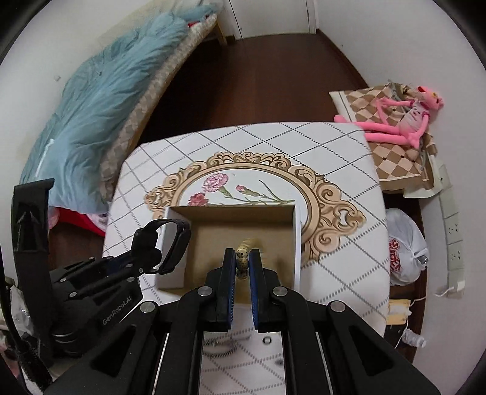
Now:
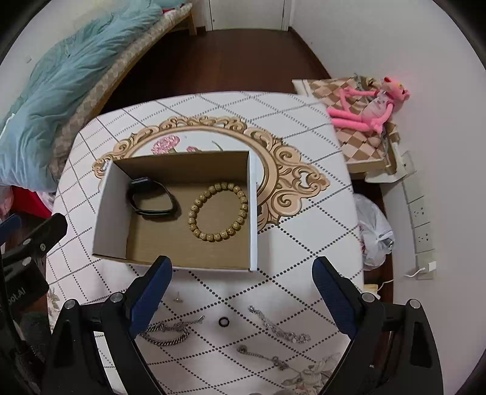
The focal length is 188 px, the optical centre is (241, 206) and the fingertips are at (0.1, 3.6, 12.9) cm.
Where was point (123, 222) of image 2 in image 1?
[181, 257]
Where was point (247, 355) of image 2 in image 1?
[282, 367]
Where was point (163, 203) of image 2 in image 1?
[218, 242]
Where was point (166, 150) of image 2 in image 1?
[217, 189]
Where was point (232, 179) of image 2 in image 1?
[279, 223]
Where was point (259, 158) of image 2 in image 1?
[303, 196]
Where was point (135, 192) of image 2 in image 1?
[191, 231]
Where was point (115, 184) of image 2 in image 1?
[174, 227]
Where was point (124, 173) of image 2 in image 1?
[182, 216]
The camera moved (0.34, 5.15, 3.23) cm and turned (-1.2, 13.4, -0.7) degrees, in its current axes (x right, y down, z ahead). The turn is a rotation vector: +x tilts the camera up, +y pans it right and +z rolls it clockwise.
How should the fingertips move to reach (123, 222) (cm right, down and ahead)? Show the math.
In image 1: (181, 257)
Lens distortion: noticeable, but triangulation still works here
Without the rotation = (181, 257) rotated by (1.2, -13.4, 0.7) degrees = (127, 257)
Disparity in y = 257 - 222 = 35 px
Pixels from centre = 257 - 206 = 51 px
Depth = (focal length × move down - pixels from centre × move ahead) / disparity = (188 × 5.15 - 51 × 3.23) / 35 = (968.2 - 164.73) / 35 = 803.47 / 35 = 23.0 cm
Right of the camera ≈ -16.9 cm
Down from the camera ≈ 2.3 cm
Offset = (right, down, depth) - fingertips = (-16.9, 2.3, 23.0) - (0.1, 3.6, 12.9) = (-17.0, -1.3, 10.1) cm
Between the fingers? no
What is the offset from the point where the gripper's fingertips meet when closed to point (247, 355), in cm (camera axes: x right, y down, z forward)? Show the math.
In image 1: (282, 367)
Lens distortion: too large to triangulate
Estimated depth ≈ 18.1 cm
Right of the camera ≈ 0.8 cm
Down from the camera ≈ 18.6 cm
Offset = (right, down, depth) - fingertips = (0.8, 18.6, 18.1) - (0.1, 3.6, 12.9) = (0.7, 15.0, 5.2) cm
Between the fingers? no
